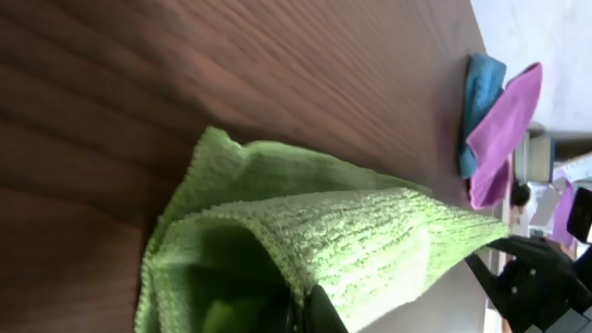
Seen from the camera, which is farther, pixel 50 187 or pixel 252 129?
pixel 252 129

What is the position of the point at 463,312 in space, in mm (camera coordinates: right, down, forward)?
(290, 254, 599)

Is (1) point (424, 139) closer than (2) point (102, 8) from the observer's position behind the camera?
No

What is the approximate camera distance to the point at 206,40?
0.133m

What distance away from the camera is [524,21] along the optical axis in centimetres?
62.0

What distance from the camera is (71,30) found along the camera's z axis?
0.095 meters

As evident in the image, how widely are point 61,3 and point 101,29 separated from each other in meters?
0.011

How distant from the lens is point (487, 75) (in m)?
0.513

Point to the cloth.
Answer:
(325, 242)

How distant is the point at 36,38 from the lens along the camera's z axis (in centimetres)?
8.9

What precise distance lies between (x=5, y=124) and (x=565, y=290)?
348mm

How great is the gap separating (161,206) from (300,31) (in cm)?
11.4

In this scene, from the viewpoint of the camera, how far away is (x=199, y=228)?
11.6cm

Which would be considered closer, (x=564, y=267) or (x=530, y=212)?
(x=564, y=267)

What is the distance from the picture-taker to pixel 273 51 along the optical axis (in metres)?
0.164

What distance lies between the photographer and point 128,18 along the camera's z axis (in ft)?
0.355

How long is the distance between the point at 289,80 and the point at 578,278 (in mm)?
271

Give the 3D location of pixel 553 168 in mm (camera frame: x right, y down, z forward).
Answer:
(905, 8, 1229)
